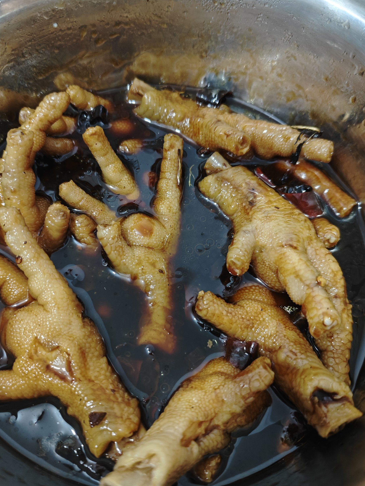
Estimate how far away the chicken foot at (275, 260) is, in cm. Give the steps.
Endpoints: (214, 153), (348, 384)
Actual span ≈ 12.6 cm
Span in the image = √((348 - 214)² + (384 - 153)²) = 267 px
Focal length ≈ 380 px
Distance = focal length · actual span / span in the image = 380 · 12.6 / 267 = 17.9 cm
